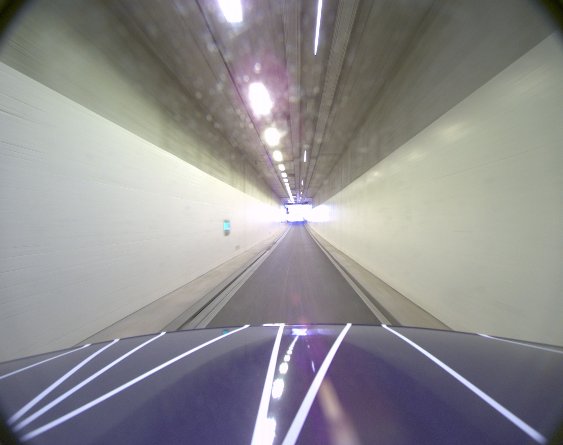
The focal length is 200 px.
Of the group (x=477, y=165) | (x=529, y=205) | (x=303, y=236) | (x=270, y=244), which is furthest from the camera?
(x=303, y=236)

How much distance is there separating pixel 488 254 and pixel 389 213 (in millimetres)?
2430

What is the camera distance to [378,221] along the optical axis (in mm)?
5093

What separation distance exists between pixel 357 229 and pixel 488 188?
15.8 feet

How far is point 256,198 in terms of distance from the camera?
1314cm

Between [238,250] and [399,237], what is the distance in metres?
6.86

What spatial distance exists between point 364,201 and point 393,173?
1888 mm

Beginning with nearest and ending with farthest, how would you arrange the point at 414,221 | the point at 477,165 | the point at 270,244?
the point at 477,165, the point at 414,221, the point at 270,244

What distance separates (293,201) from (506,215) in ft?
128

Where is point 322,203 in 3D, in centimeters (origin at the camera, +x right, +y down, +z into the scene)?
(351, -188, 1734)

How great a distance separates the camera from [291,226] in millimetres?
38601

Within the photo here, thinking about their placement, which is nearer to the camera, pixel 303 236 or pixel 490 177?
pixel 490 177

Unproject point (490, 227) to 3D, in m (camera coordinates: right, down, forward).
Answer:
(2.22, 0.03, 2.11)

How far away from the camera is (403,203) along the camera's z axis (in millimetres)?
3879

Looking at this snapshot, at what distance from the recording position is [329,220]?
44.6 feet

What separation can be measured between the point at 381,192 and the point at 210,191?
196 inches

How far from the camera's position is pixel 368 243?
5824 millimetres

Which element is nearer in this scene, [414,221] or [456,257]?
[456,257]

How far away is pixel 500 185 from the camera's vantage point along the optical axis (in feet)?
6.56

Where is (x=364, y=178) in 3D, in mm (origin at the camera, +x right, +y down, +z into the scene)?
(2567, -1465, 6209)

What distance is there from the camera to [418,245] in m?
3.37

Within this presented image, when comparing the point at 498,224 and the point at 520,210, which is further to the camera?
the point at 498,224

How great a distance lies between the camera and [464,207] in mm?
2435
